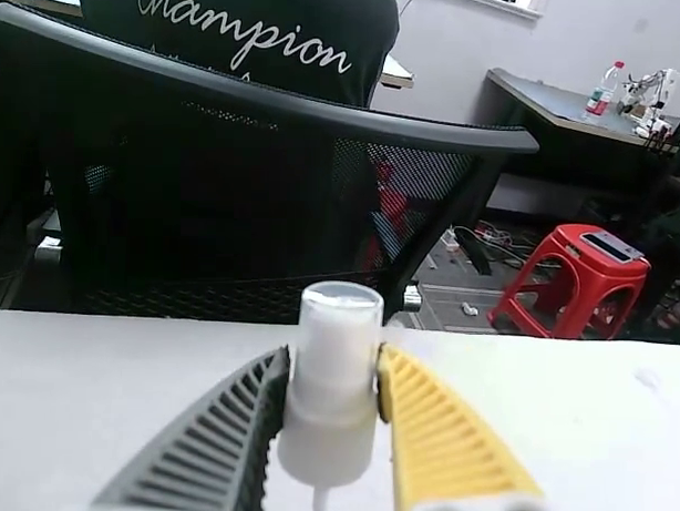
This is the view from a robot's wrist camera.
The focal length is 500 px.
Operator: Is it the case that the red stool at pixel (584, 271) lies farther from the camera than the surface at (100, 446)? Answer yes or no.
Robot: yes
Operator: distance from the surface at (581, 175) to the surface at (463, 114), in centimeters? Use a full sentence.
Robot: Measured point to point, the surface at (581, 175) and the surface at (463, 114) are 59.8 centimeters apart.
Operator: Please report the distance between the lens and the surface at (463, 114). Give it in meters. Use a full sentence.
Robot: The surface at (463, 114) appears at a camera distance of 2.254 meters.
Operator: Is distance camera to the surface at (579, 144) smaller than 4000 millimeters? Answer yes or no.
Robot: yes
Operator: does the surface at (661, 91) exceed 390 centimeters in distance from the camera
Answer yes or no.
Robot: no
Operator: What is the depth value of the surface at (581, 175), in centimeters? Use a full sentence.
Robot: The depth of the surface at (581, 175) is 228.0 centimeters.
